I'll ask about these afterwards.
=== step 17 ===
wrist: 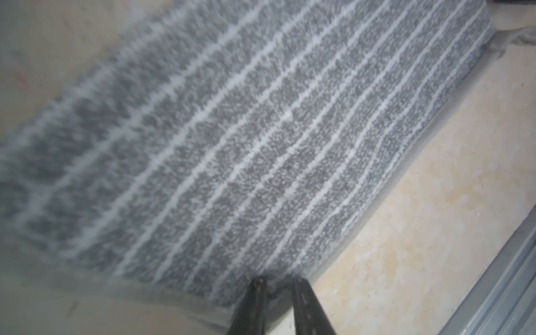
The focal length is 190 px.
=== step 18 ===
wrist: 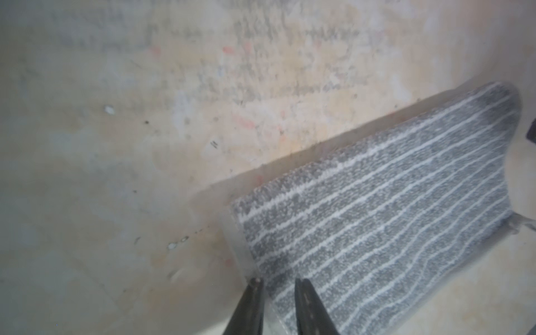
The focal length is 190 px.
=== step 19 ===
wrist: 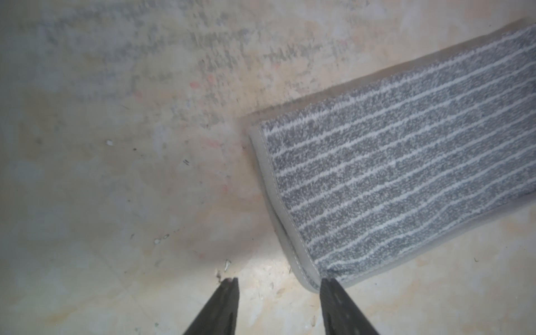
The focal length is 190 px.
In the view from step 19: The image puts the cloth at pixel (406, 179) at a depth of 5.5 inches.
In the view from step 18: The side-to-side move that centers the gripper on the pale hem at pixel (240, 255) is 0.7 inches left.
